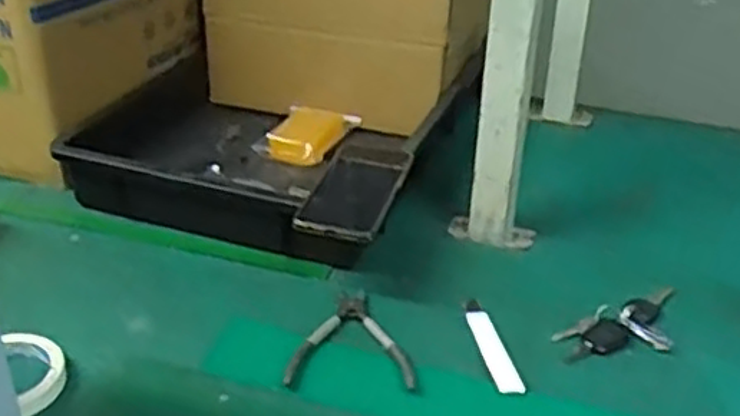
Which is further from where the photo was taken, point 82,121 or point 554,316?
point 82,121

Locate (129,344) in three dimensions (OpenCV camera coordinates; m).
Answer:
(-0.204, 0.116, 0.708)

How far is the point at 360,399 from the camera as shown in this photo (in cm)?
66.5

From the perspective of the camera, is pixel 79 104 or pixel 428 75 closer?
pixel 79 104

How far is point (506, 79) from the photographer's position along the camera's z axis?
801 mm

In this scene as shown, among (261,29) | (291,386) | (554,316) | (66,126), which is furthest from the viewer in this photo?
(261,29)

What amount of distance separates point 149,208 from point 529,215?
0.411 meters

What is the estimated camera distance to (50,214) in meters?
0.924

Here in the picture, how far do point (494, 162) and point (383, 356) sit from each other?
24.5 cm

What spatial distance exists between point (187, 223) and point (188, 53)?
31.4 centimetres

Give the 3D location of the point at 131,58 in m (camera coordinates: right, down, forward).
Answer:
(-0.286, -0.179, 1.010)

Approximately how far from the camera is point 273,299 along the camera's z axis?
0.786 meters

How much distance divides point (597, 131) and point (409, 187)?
300 mm

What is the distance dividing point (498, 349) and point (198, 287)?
0.285 m

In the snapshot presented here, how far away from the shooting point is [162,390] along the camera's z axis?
65.4 cm

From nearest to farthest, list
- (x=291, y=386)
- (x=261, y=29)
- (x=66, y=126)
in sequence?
(x=291, y=386), (x=66, y=126), (x=261, y=29)

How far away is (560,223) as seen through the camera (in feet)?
3.062

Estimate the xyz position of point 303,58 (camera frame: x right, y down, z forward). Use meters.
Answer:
(-0.089, -0.199, 1.134)

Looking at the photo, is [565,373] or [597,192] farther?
[597,192]

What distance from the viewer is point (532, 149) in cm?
107.2

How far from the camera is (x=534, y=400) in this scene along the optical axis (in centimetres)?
67.8

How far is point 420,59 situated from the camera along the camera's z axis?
3.727 feet

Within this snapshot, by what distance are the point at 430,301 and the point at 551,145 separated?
369 millimetres
